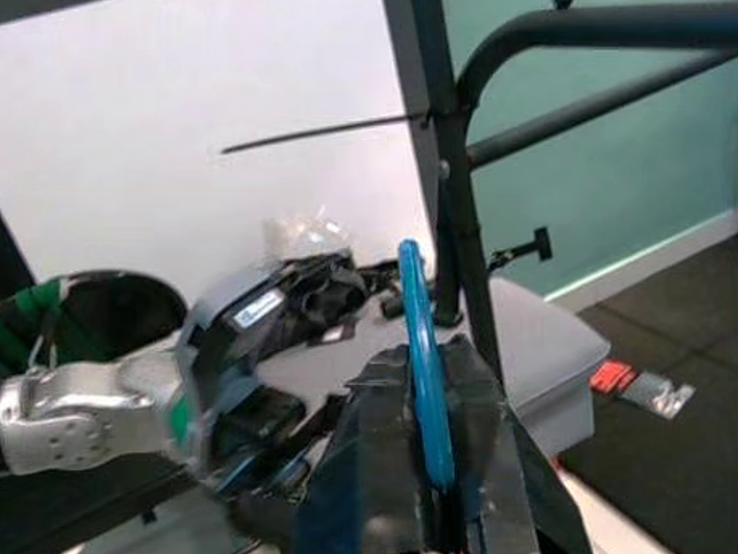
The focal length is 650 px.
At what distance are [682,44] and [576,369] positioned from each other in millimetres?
764

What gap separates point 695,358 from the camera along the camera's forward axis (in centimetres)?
127.4

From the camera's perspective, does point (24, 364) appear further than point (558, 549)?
Yes

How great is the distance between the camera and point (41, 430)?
338 mm

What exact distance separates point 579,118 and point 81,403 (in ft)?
1.178

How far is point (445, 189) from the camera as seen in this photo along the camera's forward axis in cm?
40.1

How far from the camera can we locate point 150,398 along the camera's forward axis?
1.127 feet

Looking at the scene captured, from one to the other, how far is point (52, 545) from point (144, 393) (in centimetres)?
67.4

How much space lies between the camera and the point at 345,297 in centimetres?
113.8

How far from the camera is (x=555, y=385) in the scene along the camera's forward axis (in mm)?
945

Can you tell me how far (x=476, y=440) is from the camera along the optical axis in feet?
0.246

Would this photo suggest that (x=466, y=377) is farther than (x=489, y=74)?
No

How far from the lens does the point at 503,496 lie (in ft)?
0.224

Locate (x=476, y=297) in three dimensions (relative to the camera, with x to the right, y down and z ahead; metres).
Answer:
(0.070, 0.014, 0.419)

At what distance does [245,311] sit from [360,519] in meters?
0.264

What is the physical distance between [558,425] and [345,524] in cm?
100.9

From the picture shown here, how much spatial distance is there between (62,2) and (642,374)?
123.6cm

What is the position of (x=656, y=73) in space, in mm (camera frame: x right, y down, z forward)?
(207, -146, 467)

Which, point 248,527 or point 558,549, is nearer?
point 558,549

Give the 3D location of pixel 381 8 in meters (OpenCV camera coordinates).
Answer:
(0.022, -0.492, 1.195)

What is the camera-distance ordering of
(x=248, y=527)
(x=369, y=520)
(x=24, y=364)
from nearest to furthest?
(x=369, y=520)
(x=248, y=527)
(x=24, y=364)

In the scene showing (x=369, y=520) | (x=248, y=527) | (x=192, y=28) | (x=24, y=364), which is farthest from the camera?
(x=192, y=28)

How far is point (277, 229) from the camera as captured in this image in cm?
117.7
